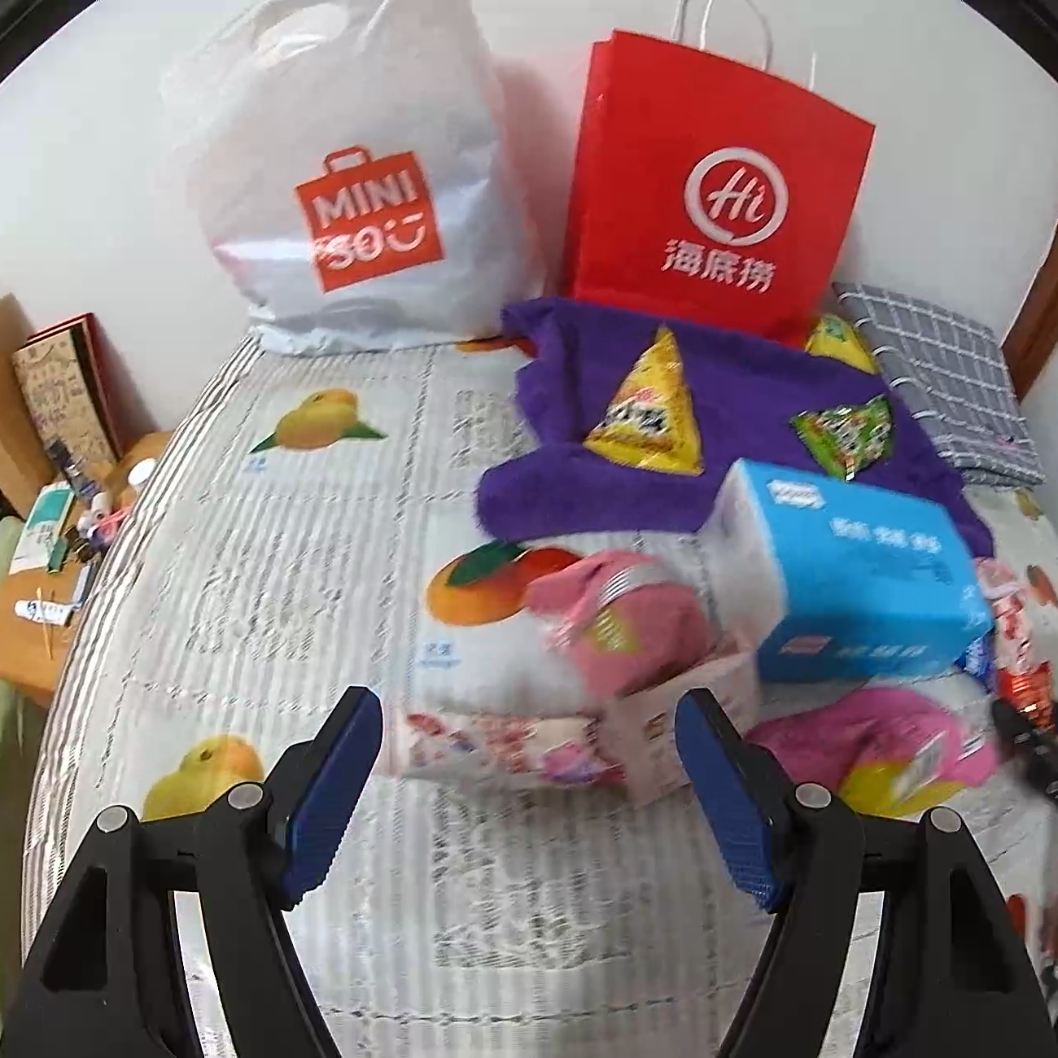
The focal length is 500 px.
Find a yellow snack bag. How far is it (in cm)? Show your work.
Pixel: (648, 427)
Endpoints: (620, 383), (698, 433)
Size in pixels = sqrt((698 - 620)**2 + (433 - 383)**2) = 93 px
Physical size ~ 5.4 cm
Depth = focal length * physical size / size in pixels = 500 * 5.4 / 93 = 29.0 cm
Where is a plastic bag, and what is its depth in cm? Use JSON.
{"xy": [354, 189], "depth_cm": 24.7}
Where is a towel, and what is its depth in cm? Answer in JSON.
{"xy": [747, 383], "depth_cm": 37.0}
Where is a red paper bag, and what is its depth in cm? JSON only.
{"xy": [715, 177], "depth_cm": 26.9}
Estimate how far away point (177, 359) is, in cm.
46.5
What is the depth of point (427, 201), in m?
0.261
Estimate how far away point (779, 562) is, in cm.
18.1
